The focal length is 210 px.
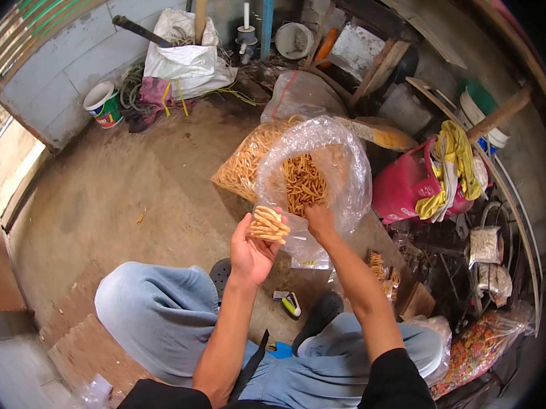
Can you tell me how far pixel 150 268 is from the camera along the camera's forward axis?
281 millimetres

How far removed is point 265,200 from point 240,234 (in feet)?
0.608

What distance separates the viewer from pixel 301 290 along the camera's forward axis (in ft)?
2.303

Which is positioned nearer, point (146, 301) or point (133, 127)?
point (146, 301)

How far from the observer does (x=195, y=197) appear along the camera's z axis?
0.741 metres

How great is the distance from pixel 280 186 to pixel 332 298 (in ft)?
1.424

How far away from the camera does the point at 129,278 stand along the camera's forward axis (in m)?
0.213

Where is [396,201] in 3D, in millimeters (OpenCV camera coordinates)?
(436, -14, 647)

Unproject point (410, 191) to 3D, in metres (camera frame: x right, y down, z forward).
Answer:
(0.443, -0.045, 0.568)

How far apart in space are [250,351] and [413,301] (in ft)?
2.302

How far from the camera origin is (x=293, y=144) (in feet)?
1.627

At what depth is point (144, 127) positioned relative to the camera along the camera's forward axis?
2.552 ft

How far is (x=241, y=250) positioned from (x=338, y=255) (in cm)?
23.1

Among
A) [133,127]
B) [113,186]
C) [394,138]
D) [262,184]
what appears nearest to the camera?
[262,184]

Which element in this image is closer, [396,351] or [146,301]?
[146,301]

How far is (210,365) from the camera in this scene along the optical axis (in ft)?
0.895

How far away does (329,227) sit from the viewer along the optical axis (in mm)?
525

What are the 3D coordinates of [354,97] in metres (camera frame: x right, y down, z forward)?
(0.391, -0.507, 0.847)

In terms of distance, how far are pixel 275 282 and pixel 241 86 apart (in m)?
0.894

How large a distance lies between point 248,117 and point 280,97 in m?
0.178

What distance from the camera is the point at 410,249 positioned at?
844mm

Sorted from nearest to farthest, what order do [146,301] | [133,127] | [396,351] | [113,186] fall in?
[146,301]
[396,351]
[113,186]
[133,127]

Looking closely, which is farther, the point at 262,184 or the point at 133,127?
the point at 133,127
